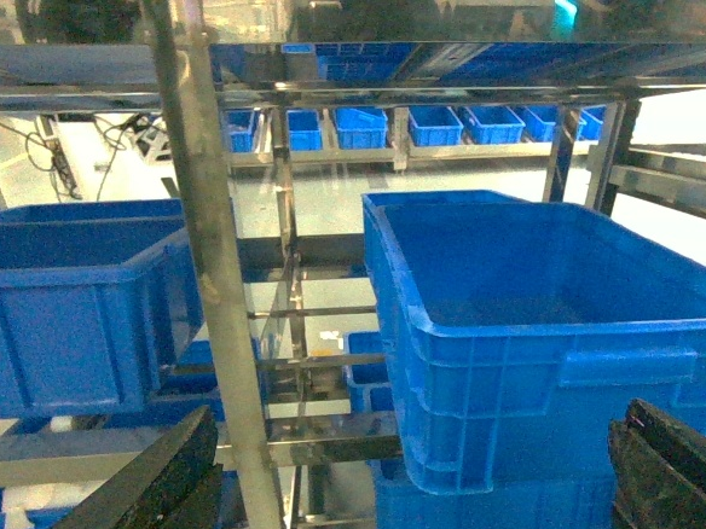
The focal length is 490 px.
What's the forward offset of the crate at (548, 350) from the fingertips along the tool axis in metres?
=> 0.218 meters
